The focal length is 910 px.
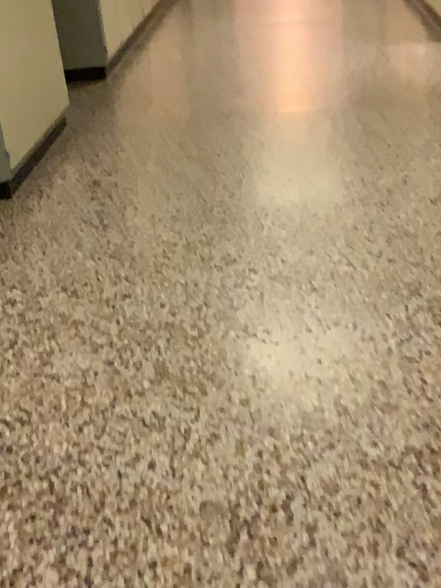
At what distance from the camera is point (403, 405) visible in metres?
2.59

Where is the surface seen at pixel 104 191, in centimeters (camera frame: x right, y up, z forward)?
(-58, 51, 450)

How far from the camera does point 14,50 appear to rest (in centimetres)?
450

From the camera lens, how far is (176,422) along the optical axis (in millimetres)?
2640

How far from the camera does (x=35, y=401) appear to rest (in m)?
2.81

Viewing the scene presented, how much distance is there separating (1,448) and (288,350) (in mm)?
940

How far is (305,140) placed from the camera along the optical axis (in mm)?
4936

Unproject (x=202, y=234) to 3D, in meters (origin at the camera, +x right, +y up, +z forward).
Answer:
(-0.08, 0.25, 3.88)

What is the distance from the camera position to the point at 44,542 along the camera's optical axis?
222 cm

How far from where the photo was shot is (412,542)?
2095 mm

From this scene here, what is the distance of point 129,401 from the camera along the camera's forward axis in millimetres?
2765

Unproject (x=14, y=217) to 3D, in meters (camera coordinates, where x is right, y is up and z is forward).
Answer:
(-0.97, 0.36, 4.28)

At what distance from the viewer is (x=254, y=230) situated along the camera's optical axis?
3.88 metres

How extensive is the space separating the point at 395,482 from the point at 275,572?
1.38 ft
